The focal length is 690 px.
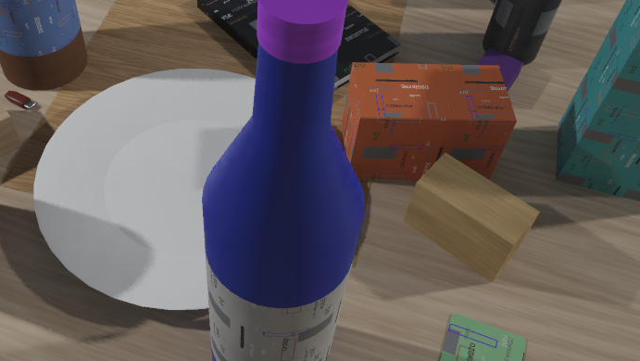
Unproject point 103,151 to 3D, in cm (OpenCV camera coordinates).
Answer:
(-17.7, -2.3, 55.1)

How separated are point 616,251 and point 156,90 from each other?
0.398 meters

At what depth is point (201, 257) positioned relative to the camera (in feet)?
1.649

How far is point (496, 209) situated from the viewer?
1.636 ft

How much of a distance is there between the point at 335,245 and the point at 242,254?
0.041 meters

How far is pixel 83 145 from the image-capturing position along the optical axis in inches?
21.56

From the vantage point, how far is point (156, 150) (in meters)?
0.561

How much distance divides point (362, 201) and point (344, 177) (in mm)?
28

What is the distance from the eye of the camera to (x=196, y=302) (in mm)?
469

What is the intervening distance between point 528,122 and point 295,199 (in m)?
0.405

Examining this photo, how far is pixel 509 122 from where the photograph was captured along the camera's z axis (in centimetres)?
52.3

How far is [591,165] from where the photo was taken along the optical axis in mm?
565

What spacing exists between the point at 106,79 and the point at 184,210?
6.57 inches

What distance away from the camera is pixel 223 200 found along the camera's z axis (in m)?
0.295

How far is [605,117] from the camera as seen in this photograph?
1.720 ft

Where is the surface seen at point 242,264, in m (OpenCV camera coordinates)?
(-0.034, 0.037, 0.301)

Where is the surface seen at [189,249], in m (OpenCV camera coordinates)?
(-0.097, 0.051, 0.507)
